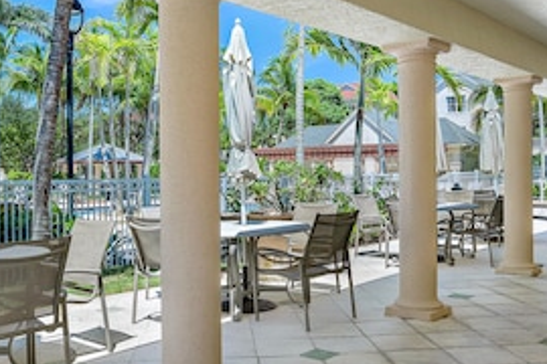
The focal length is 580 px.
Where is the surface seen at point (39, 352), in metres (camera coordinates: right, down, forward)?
(-1.67, 1.22, 4.13)

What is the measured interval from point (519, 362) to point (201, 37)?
289cm

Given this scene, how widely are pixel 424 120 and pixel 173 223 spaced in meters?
2.79

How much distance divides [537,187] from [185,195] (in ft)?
66.0

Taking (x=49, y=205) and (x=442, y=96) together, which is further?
(x=442, y=96)

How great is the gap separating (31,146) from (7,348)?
34.0 meters

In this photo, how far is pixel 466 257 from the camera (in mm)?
8914

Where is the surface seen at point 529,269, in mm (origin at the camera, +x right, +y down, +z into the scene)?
(3155, 1086, 7201)

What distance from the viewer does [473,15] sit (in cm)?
555

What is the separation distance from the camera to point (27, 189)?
6839mm

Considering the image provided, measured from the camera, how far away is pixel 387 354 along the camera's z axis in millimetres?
4019

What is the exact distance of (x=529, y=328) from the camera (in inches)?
185

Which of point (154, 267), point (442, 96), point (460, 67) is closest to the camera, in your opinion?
point (154, 267)

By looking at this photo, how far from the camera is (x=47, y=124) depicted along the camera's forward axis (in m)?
7.12

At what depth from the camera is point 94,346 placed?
4226 millimetres

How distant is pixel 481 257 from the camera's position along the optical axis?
352 inches

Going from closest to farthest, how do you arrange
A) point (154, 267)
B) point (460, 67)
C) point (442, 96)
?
point (154, 267) < point (460, 67) < point (442, 96)

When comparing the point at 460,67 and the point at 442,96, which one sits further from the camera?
the point at 442,96

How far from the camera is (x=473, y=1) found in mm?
5336

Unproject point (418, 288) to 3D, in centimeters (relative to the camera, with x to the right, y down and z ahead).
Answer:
(125, 92, 503)

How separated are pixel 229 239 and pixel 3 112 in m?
33.9

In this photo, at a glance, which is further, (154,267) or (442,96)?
(442,96)

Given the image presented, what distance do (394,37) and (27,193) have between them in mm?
4612
